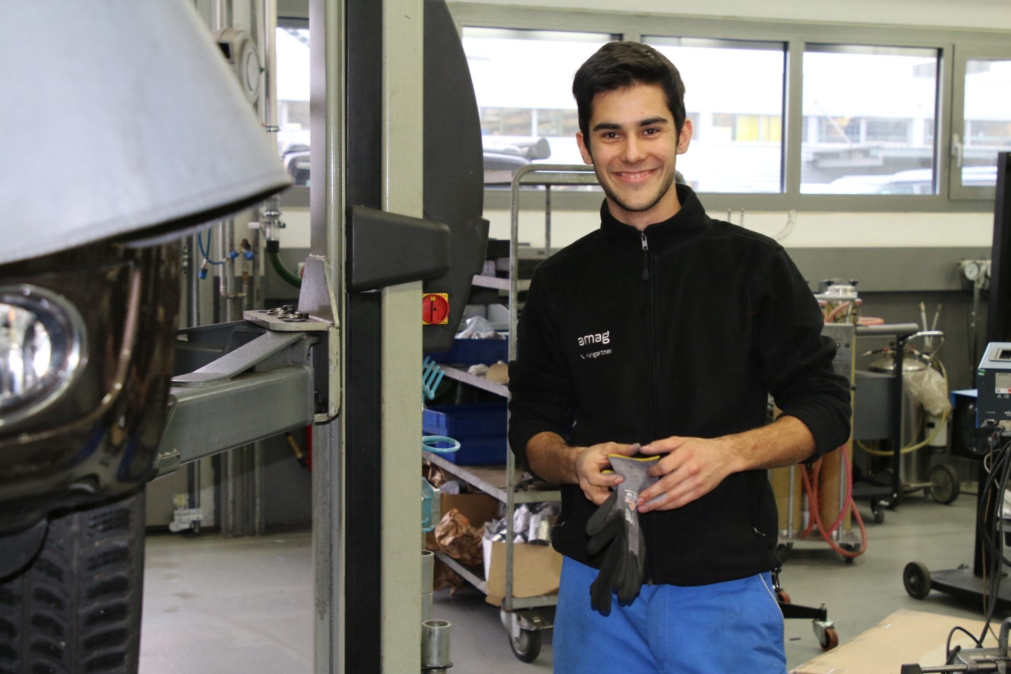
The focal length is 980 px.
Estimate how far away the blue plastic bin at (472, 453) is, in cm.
384.2
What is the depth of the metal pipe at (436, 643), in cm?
154.2
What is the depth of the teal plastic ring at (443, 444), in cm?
270.5
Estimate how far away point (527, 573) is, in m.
3.414
